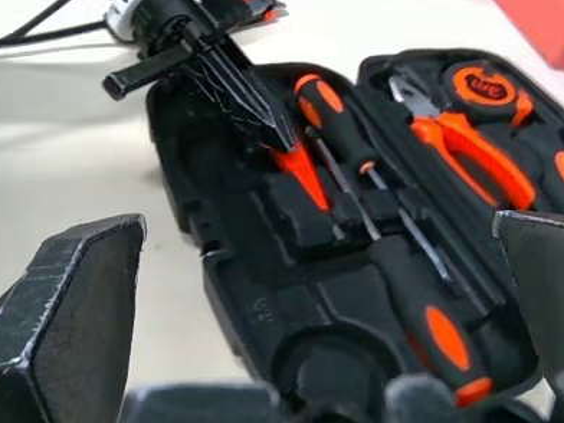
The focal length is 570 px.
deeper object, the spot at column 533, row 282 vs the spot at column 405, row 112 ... the spot at column 405, row 112
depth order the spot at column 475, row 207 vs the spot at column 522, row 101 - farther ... the spot at column 522, row 101
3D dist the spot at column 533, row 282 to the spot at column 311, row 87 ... 278 millimetres
